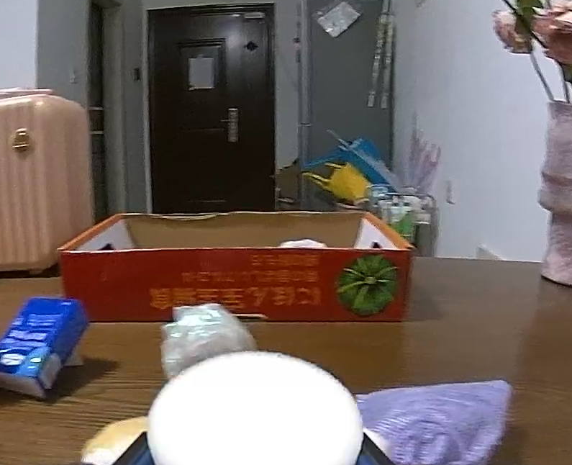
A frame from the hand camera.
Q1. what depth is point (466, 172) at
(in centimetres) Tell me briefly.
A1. Point (466, 172) has a depth from the camera of 184.8 cm.

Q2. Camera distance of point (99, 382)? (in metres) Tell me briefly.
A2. From the viewpoint of this photo, point (99, 382) is 0.364 m away.

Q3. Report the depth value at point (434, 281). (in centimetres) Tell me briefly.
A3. Seen from the camera, point (434, 281) lies at a depth of 64.7 cm.

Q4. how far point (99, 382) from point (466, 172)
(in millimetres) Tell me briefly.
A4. Measured point to point, point (99, 382) and point (466, 172) are 1710 mm apart.

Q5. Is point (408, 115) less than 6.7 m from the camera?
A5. Yep.

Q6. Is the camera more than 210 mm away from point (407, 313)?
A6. Yep.

